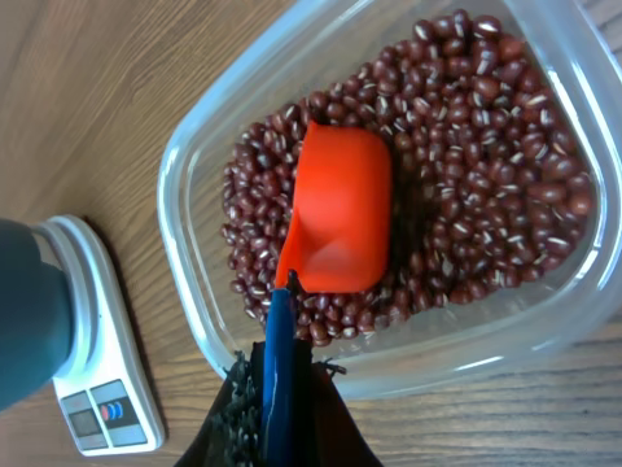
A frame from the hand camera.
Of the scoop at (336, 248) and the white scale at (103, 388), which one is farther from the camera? white scale
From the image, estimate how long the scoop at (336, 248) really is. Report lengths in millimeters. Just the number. 56
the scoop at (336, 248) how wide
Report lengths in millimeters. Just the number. 33
